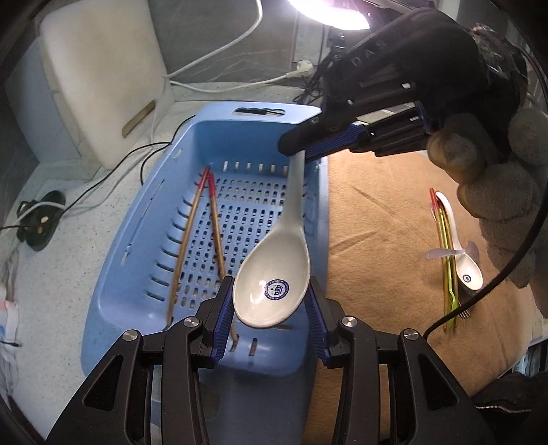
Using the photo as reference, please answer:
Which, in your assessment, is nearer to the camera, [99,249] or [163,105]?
[99,249]

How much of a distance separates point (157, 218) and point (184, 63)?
0.42 meters

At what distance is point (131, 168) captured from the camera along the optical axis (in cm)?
30.9

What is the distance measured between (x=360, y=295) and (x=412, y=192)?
0.637 feet

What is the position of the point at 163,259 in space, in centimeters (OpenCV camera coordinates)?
(-12.2, 3.7, 21.8)

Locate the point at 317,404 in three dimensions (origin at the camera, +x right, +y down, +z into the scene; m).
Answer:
(0.041, 0.155, 0.132)

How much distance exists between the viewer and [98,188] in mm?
284

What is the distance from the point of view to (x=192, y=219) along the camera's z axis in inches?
9.83

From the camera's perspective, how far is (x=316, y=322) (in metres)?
0.09

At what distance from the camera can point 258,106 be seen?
10.73 inches

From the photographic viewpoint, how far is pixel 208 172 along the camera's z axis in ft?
0.95

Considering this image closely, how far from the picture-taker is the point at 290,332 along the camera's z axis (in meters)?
0.18

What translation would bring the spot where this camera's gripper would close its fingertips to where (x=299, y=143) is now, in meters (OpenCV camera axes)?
(0.020, -0.091, 0.004)

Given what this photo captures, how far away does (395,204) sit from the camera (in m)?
0.25

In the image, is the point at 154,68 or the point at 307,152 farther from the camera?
the point at 154,68

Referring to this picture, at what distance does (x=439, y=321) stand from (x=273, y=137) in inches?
12.21

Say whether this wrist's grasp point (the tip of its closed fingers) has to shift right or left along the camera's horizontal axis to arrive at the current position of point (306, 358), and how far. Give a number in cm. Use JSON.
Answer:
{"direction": "right", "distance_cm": 2.2}

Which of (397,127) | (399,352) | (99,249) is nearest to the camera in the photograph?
(399,352)

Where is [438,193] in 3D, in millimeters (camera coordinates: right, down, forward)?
(266, -53, 253)

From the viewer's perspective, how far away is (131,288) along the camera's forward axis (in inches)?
6.59

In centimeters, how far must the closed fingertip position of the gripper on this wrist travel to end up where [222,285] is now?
3.4

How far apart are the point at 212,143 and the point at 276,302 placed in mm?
245

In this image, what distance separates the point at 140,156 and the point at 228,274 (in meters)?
0.29

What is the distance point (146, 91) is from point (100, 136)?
0.16 metres

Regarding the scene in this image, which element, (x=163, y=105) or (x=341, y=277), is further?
(x=163, y=105)

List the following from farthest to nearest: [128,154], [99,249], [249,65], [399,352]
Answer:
[249,65], [128,154], [99,249], [399,352]

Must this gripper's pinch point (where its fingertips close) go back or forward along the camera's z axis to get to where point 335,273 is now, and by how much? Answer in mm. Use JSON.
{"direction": "forward", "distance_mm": 65}
